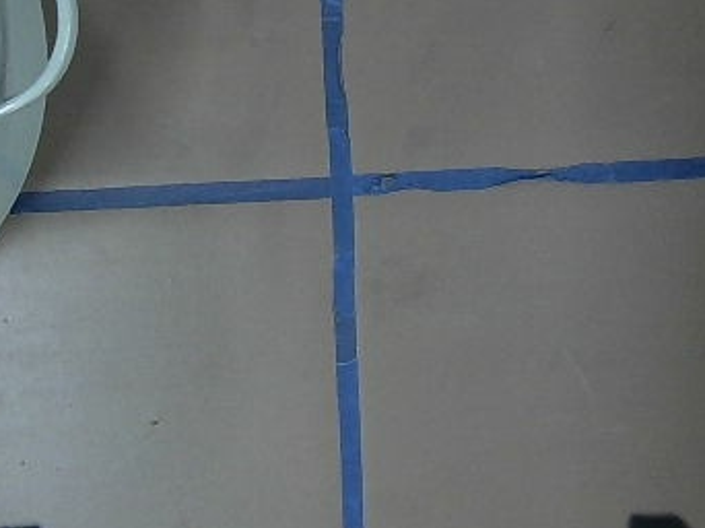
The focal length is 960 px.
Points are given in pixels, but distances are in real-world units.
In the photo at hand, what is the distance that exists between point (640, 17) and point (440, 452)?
0.220m

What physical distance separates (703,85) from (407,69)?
0.438ft

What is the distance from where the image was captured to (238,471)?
46.3cm

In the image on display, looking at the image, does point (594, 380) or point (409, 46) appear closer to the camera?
point (409, 46)

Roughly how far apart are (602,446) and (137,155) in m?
0.258

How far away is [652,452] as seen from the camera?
18.74 inches

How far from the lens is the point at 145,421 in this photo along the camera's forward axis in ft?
1.492

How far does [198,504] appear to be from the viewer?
465 millimetres

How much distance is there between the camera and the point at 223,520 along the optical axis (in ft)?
1.533

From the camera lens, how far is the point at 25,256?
1.428 ft

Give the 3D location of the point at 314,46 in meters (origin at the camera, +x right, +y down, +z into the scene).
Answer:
(-0.017, -0.098, 0.427)

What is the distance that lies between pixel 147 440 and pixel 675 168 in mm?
275

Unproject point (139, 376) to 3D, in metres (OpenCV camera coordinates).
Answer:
(-0.101, 0.053, 0.450)

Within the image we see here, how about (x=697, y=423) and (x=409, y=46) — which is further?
(x=697, y=423)

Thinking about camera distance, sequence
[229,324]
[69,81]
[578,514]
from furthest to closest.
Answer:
[578,514] → [229,324] → [69,81]

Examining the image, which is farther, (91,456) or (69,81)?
(91,456)

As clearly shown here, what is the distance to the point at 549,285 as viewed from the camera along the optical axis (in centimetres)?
45.7

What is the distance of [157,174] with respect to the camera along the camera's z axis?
43.3 centimetres

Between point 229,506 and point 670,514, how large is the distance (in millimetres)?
210

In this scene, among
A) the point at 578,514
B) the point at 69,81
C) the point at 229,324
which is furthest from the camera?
the point at 578,514

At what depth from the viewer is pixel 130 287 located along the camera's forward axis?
44.2 centimetres

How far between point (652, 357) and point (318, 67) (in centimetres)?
20.6

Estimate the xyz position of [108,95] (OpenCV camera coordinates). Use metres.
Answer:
(-0.111, -0.076, 0.424)
